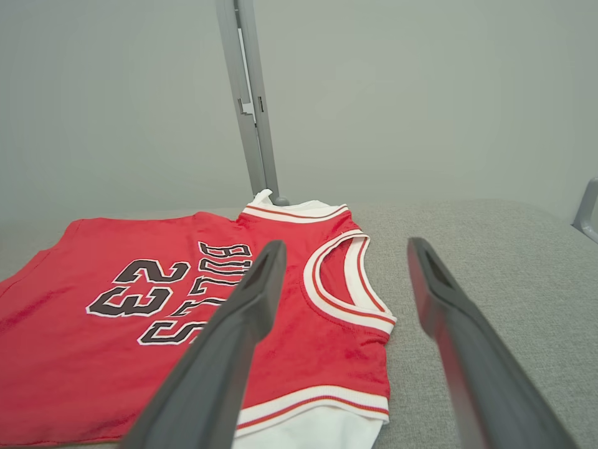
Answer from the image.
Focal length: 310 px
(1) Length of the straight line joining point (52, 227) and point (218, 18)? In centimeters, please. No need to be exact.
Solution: approximately 49 centimeters
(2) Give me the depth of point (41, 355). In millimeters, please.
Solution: approximately 275 millimeters
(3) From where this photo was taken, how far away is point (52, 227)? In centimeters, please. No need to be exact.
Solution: approximately 52 centimeters
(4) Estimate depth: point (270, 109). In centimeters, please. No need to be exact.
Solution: approximately 73 centimeters
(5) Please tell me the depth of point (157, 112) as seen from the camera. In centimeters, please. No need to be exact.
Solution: approximately 74 centimeters
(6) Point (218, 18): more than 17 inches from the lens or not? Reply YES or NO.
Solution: YES
